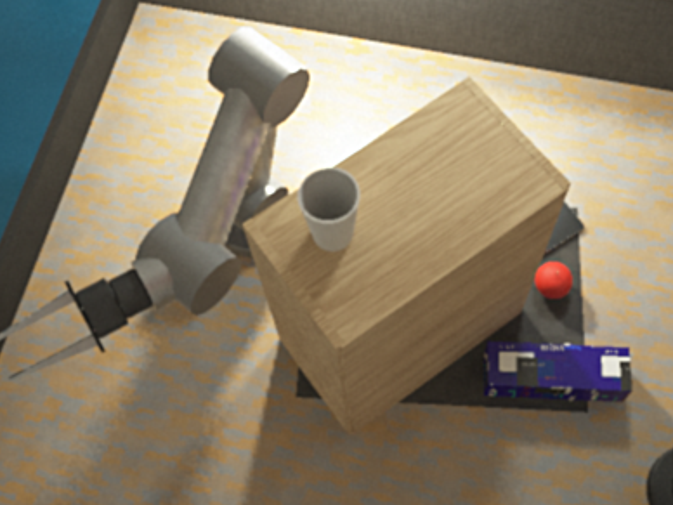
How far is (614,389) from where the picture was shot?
146.7 centimetres

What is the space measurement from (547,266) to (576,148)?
0.265 metres

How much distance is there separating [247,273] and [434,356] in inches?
14.95

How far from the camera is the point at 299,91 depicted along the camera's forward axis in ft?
4.480

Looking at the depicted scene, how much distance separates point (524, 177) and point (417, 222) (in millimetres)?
147

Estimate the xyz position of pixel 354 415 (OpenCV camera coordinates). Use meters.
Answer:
(0.027, 0.242, 1.425)

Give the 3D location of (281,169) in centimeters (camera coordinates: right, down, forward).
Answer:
(-9.9, -15.1, 172.0)

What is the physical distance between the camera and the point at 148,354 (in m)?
1.594

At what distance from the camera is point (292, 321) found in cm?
131.2

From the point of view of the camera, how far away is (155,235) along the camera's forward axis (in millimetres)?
1308

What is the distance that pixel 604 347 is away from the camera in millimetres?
1493

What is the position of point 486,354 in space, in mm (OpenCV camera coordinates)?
(237, 161, 1518)

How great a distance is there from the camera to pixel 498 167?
1190 millimetres

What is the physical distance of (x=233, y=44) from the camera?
133.0cm

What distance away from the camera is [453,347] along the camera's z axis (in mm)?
1483
